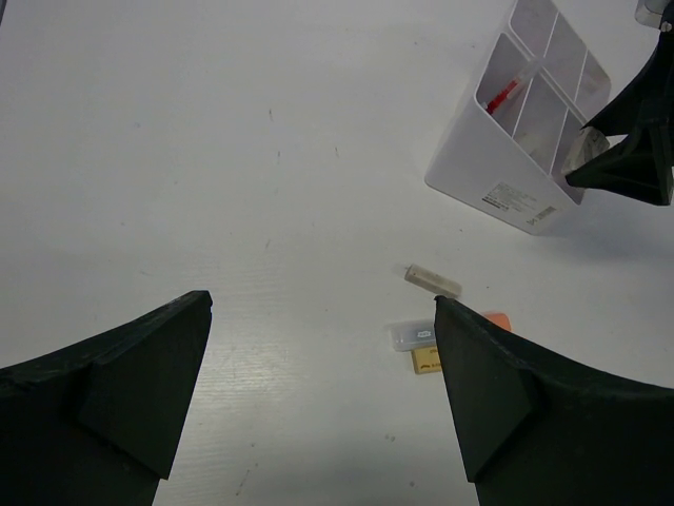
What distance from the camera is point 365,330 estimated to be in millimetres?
391

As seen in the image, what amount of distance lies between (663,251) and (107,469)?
0.578 m

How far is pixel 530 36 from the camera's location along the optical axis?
390 mm

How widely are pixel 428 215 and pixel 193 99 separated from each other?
0.948ft

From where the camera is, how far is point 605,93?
0.461 metres

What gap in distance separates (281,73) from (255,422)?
38.3 cm

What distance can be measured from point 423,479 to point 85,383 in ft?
1.127

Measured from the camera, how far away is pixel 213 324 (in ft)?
1.228

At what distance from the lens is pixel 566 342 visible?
1.364ft

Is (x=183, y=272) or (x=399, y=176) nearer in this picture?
(x=183, y=272)

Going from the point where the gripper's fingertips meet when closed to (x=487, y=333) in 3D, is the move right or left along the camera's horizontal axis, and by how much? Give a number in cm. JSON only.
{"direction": "right", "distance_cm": 4.4}

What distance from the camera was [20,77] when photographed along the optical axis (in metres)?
0.436

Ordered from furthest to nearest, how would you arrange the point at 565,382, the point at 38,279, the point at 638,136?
the point at 38,279 > the point at 638,136 > the point at 565,382

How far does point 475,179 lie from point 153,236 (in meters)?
0.323

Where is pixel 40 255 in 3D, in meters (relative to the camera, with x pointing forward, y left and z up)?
(0.374, 0.271, 0.001)

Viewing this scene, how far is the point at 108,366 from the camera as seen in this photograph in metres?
0.085

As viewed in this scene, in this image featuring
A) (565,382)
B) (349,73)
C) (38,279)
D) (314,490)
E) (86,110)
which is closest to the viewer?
(565,382)

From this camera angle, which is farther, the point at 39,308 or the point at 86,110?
the point at 86,110

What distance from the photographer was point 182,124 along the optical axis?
443 mm

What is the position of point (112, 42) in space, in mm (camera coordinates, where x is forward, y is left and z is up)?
(469, 258, 245)

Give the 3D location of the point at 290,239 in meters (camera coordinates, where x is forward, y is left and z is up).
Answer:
(0.414, 0.047, 0.017)

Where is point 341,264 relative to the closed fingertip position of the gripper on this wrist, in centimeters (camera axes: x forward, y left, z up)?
(26.3, -1.1, 0.9)

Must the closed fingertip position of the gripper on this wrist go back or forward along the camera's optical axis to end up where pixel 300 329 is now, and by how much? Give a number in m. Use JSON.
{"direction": "forward", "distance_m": 0.234}

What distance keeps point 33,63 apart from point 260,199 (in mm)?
294

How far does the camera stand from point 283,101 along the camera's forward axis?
473mm

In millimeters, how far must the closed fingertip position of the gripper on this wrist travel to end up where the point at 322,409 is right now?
242
